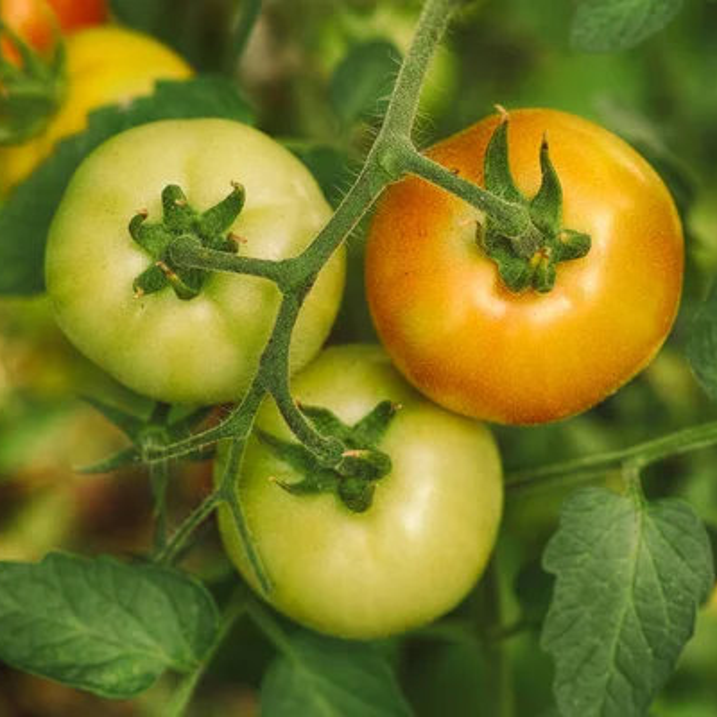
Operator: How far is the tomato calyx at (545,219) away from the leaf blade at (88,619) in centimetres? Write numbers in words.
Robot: Fourteen centimetres.
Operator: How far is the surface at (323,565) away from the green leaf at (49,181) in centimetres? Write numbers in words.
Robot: Twelve centimetres.
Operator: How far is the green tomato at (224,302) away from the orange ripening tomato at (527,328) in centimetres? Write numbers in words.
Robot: Six centimetres.
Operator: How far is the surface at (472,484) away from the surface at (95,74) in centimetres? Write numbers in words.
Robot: Fifteen centimetres.
